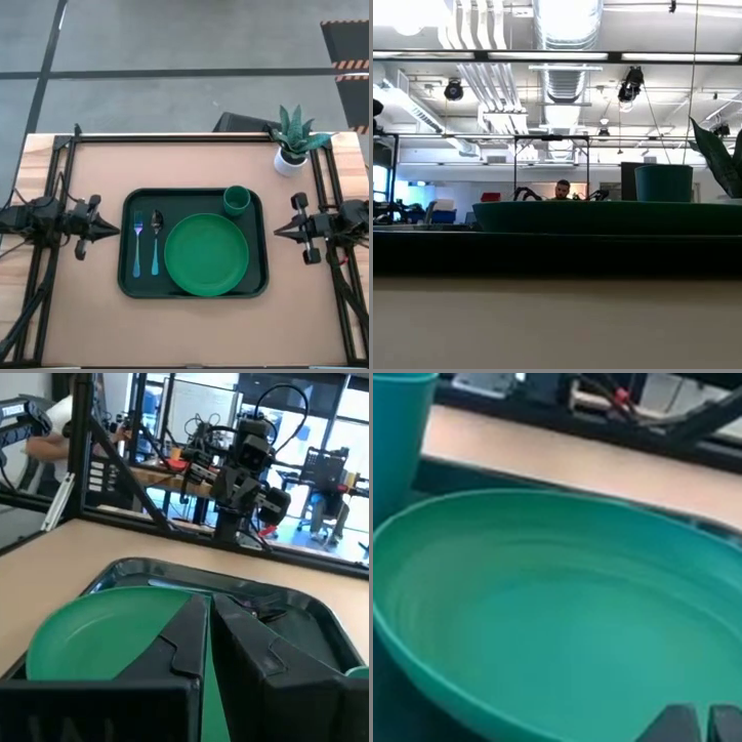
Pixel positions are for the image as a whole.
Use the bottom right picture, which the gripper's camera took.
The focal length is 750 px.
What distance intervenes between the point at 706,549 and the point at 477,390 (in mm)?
354

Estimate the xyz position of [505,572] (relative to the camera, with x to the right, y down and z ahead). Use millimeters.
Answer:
(-27, 9, 416)

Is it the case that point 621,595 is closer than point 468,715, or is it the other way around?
point 468,715

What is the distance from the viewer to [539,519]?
17.87 inches

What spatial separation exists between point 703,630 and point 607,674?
0.083 m

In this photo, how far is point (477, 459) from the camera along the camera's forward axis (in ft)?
2.028

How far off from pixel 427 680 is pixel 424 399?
189mm

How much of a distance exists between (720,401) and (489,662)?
1.577ft

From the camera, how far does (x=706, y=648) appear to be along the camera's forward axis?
0.399 metres

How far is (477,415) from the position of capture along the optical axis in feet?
2.353

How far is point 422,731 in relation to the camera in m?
0.310

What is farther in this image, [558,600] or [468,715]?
[558,600]

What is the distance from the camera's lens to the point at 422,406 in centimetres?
42.0

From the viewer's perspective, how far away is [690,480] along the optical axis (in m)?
0.687

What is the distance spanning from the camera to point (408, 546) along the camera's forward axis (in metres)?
0.390

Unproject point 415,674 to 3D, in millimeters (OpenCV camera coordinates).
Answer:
(-53, 45, 291)
